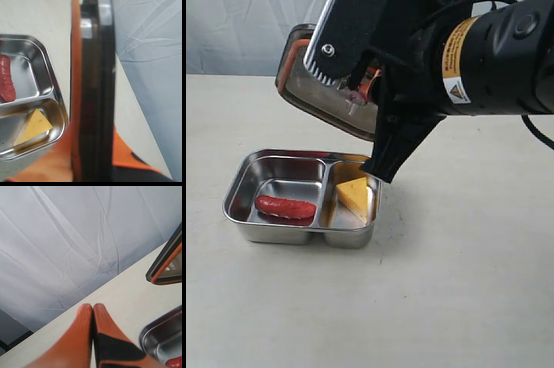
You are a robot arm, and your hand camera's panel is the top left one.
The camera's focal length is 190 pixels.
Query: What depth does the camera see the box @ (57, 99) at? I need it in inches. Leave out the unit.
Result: 14.9
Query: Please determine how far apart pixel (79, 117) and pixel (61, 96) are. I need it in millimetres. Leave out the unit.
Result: 319
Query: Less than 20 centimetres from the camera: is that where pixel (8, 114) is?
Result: nope
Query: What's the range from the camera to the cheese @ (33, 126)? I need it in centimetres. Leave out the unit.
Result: 35.2
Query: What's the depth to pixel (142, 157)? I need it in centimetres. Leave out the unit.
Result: 55.2
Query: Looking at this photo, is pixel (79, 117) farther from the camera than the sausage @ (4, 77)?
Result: nope
